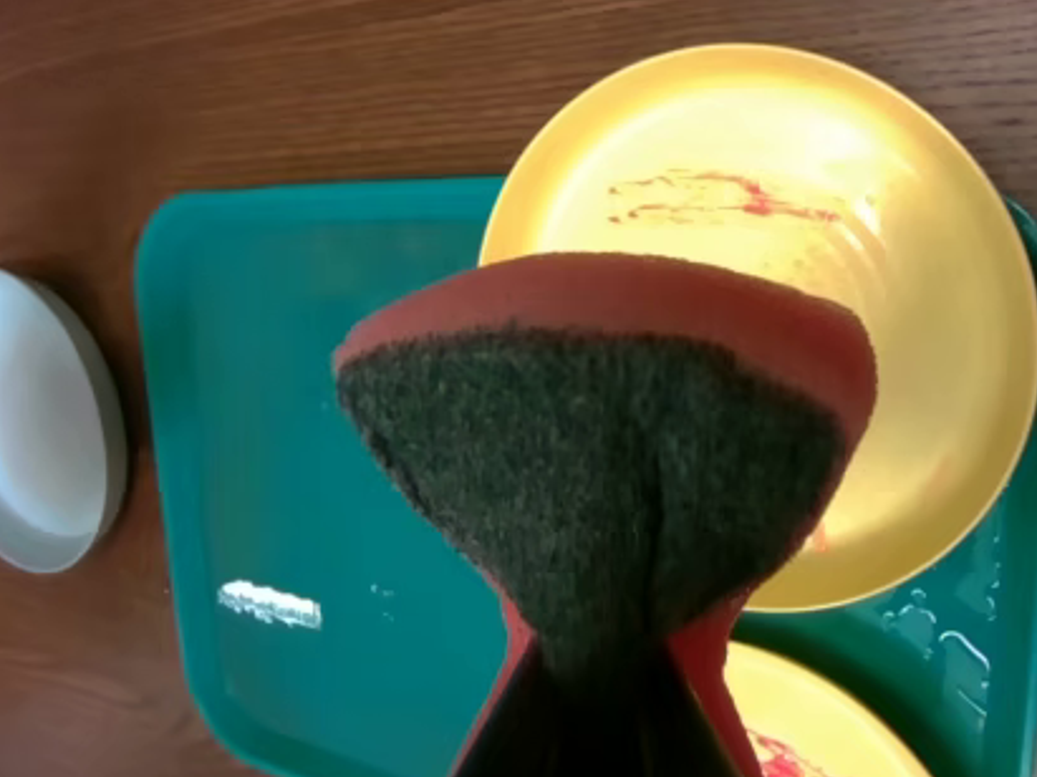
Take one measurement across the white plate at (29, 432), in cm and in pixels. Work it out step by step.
Actual size ≈ 18.2 cm
Edges: (13, 275), (37, 570)
Size in the image = √((37 − 13)² + (570 − 275)²) = 296 px
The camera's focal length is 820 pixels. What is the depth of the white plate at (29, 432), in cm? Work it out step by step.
Distance = focal length × actual size ÷ size in the image = 820 × 18.2 ÷ 296 = 50.4 cm
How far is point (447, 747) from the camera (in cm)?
39.0
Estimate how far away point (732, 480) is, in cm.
8.1
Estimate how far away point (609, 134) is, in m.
0.27
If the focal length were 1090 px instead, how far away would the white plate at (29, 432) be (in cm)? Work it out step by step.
Distance = focal length × actual size ÷ size in the image = 1090 × 18.2 ÷ 296 = 67.0 cm
